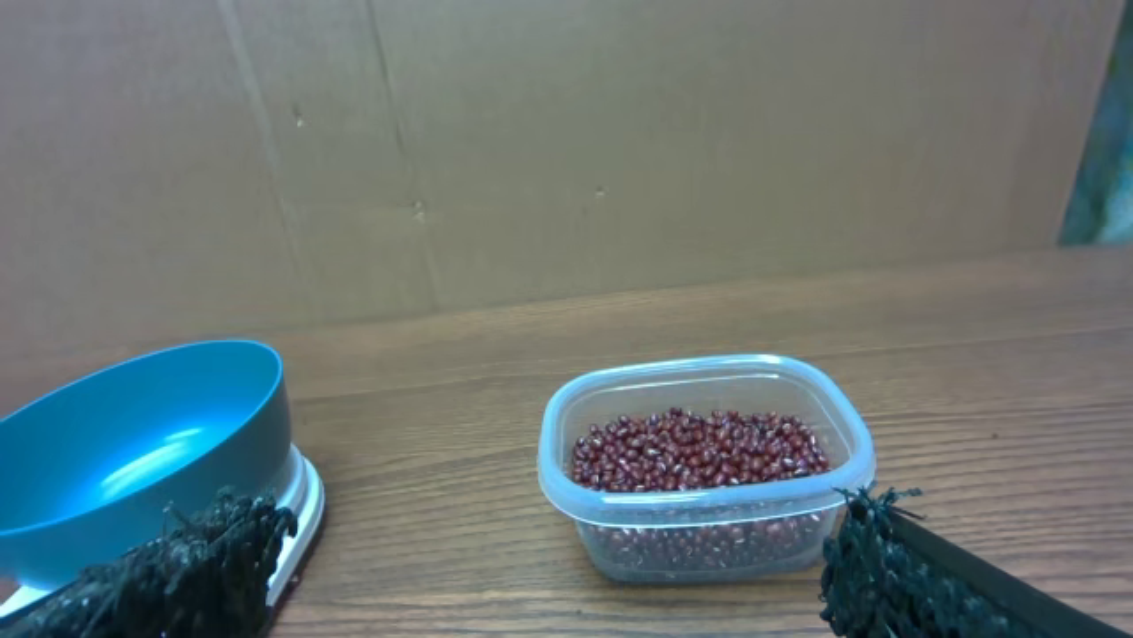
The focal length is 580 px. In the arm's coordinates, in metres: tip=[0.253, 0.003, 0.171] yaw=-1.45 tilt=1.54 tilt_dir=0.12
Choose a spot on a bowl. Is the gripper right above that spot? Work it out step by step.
Bowl: pixel (698, 534)
Where the gripper would land: below the picture
Error right in the picture ≈ 0.044 m
Error up in the picture ≈ 0.117 m
Picture right, in the arm's axes = (cos(yaw), sin(yaw)) = (cos(-1.45), sin(-1.45)) = (0.121, -0.993)
Picture up, in the arm's axes = (-sin(yaw), cos(yaw)) = (0.993, 0.121)
Move = error right × picture right + error up × picture up = 0.044 × (0.121, -0.993) + 0.117 × (0.993, 0.121) = (0.122, -0.030) m
Target = tip + move = (0.253, 0.003) + (0.122, -0.030) = (0.375, -0.027) m
Distance to move = √(0.122² + (-0.030)²) = 0.126 m
Lined up (within 0.02 m)? 0.126 ≥ 0.02, so no
